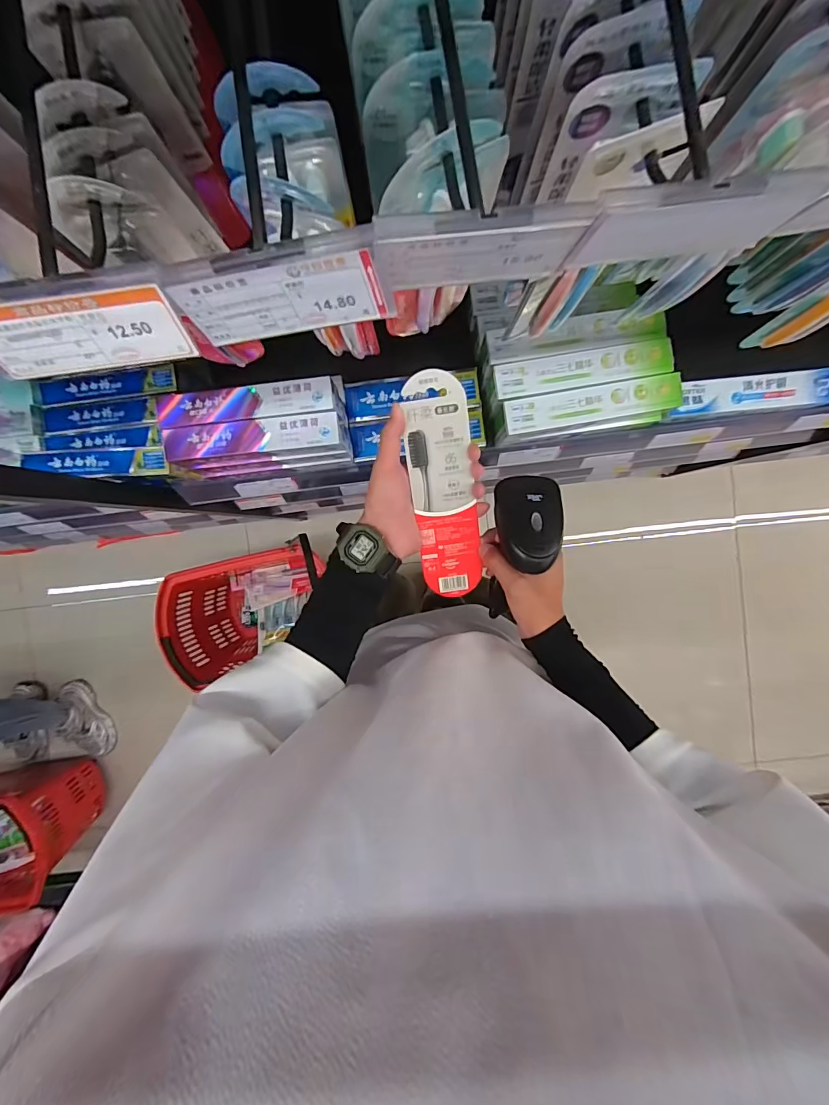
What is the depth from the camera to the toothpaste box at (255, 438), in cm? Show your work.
Edge pixels: (163, 445), (346, 430)
Physical span parallel to the image plane ≈ 23.0 cm
Span in pixels = √((346 - 163)² + (445 - 430)²) = 184 px
Focal length ≈ 440 px
Distance = focal length × physical span / span in pixels = 440 × 23.0 / 184 = 55.0 cm
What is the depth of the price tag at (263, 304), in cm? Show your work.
Edge pixels: (182, 313), (378, 278)
Physical span parallel to the image plane ≈ 9.5 cm
Span in pixels = √((378 - 182)² + (313 - 278)²) = 199 px
Distance = focal length × physical span / span in pixels = 440 × 9.5 / 199 = 21.0 cm
